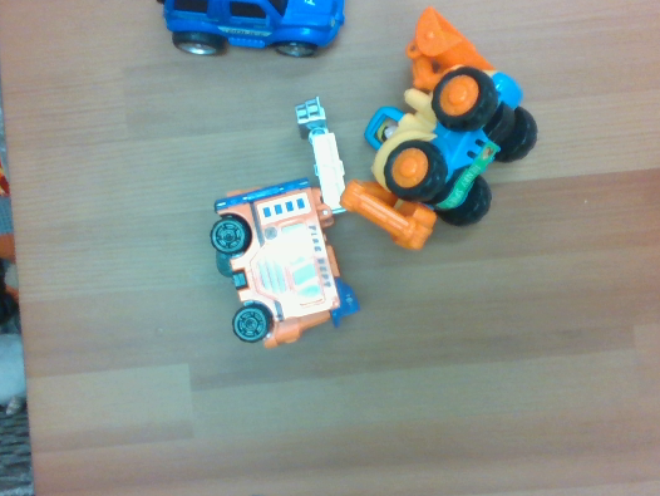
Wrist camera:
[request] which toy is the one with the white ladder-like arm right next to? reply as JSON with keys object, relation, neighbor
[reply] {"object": "toy with white ladder-like arm", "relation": "next to", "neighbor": "blue and orange toy tractor"}
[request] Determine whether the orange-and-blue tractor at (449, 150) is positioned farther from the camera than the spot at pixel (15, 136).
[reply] no
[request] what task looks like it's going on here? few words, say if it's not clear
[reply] Not clear, maybe picking up toy vehicles
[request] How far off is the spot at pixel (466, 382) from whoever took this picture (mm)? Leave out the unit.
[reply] 365
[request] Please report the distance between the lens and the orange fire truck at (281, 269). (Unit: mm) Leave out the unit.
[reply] 336
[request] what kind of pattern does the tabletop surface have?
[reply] It has a wood-grain pattern with plank-like sections.
